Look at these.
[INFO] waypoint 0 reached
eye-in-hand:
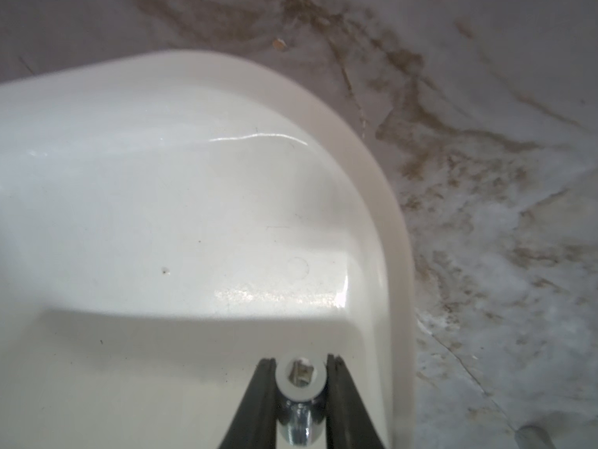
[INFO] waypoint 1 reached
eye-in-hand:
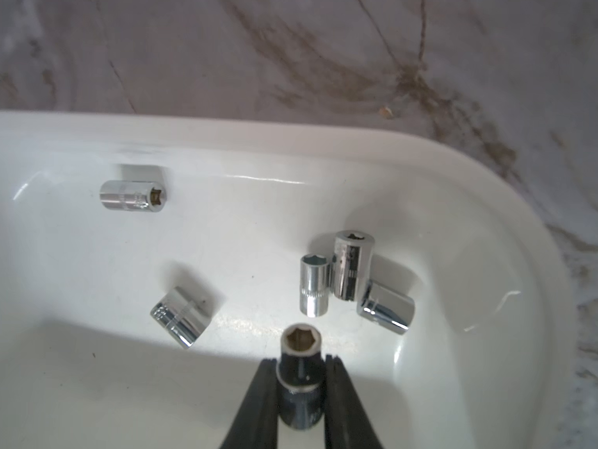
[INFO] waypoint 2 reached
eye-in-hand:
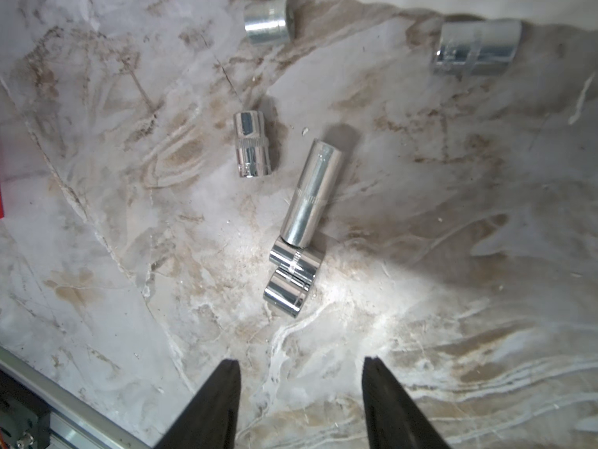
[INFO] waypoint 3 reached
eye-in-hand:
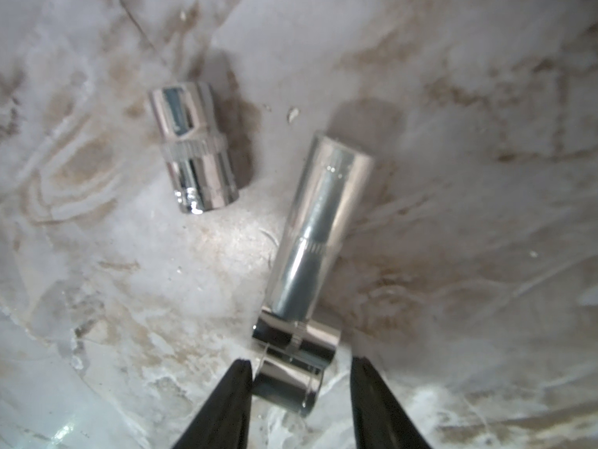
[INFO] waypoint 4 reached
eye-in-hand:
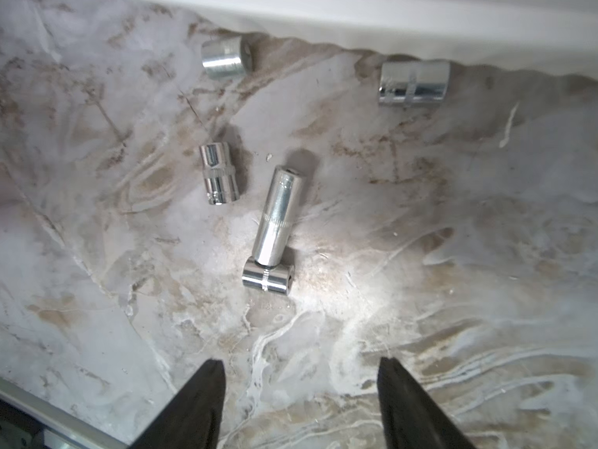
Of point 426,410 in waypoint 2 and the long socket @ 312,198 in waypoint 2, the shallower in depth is the long socket @ 312,198 in waypoint 2.
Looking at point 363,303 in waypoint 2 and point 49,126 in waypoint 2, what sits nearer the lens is point 363,303 in waypoint 2.
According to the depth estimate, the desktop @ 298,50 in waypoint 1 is 111 millimetres from the camera.
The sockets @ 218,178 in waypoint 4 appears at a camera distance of 134 millimetres.
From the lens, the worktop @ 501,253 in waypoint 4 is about 126 millimetres away.
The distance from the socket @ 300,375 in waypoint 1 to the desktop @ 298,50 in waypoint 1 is 116 millimetres.
